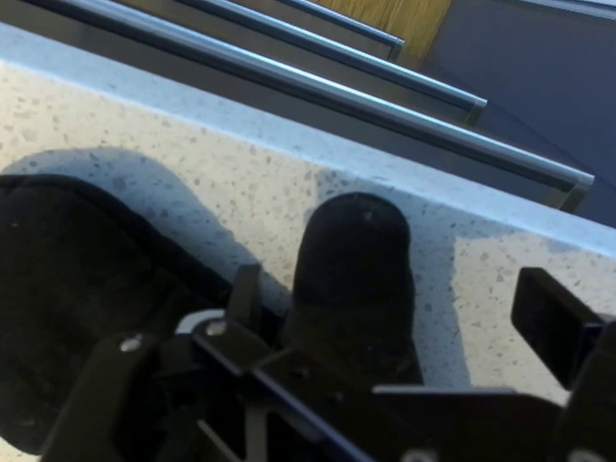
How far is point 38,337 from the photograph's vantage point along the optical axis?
0.482 ft

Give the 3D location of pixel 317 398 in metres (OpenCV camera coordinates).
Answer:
(0.002, 0.030, 0.085)

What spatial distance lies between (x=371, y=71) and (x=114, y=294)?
305mm

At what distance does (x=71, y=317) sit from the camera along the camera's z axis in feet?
0.483

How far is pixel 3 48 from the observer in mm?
151

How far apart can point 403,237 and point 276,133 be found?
62 mm

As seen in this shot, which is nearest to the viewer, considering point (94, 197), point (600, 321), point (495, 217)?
point (600, 321)

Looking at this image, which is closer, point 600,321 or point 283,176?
point 600,321

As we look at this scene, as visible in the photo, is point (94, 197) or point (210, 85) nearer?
point (94, 197)

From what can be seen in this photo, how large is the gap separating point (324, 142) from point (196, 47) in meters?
0.088

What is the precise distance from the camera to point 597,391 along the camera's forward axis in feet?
0.290

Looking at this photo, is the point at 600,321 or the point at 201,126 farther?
the point at 201,126

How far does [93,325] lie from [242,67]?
0.464 ft

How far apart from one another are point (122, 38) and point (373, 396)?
0.670 feet

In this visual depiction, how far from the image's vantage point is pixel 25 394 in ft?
0.498

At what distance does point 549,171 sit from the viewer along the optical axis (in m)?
0.274

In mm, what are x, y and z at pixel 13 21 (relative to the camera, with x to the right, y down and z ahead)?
(-135, -96, 213)

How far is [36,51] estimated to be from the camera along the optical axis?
15.7 centimetres

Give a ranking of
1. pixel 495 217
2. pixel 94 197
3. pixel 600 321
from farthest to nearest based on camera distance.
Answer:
pixel 495 217
pixel 94 197
pixel 600 321

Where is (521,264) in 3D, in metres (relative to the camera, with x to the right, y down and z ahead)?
(0.093, 0.015, 0.207)

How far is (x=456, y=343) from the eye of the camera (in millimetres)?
228

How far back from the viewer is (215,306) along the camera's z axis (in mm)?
170

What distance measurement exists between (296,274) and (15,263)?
93 millimetres
